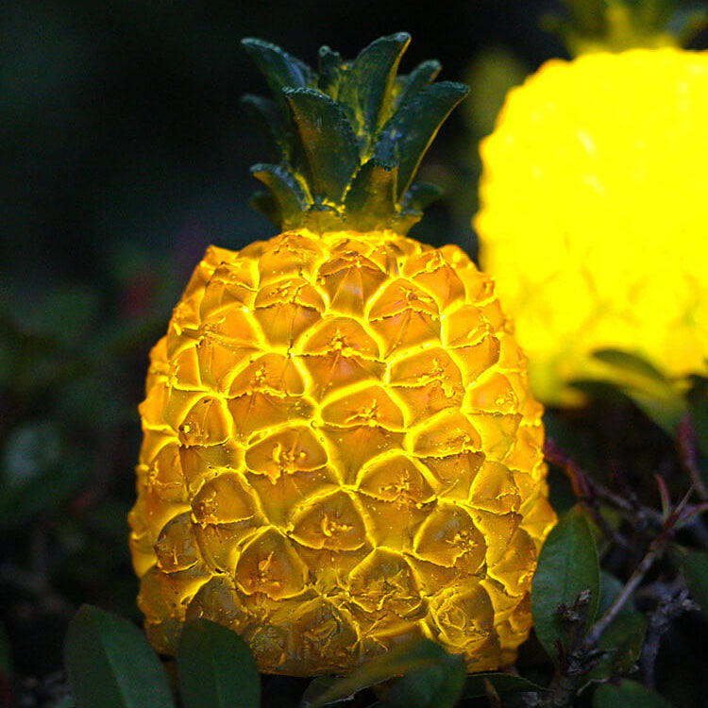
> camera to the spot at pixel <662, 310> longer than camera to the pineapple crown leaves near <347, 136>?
Yes.
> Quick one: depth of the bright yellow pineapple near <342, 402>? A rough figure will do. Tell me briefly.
Estimated at 31 cm.
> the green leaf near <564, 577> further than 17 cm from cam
Yes.
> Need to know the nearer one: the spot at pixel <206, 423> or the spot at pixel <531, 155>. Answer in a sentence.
The closer one is the spot at pixel <206, 423>.
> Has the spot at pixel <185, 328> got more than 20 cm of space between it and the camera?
Yes.
